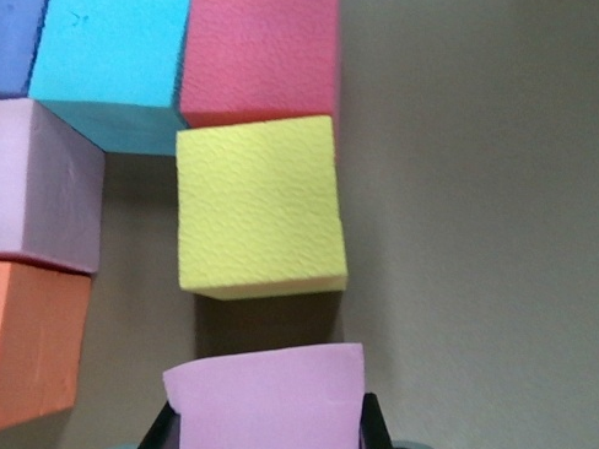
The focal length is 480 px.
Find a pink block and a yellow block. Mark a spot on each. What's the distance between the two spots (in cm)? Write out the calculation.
Pink block: pixel (5, 183), depth ≈ 18.4 cm
Yellow block: pixel (259, 214), depth ≈ 16.9 cm
Difference across the image ≈ 10.2 cm
Depth difference = 18.4 − 16.9 = 1.5 cm
Distance = √(difference across the image² + depth difference²) = √(10.2² + 1.5²) = 10.3 cm
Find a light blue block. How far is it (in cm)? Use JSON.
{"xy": [107, 72], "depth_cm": 19.0}
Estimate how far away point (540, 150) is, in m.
0.23
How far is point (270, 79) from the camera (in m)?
0.18
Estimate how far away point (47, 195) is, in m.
0.20
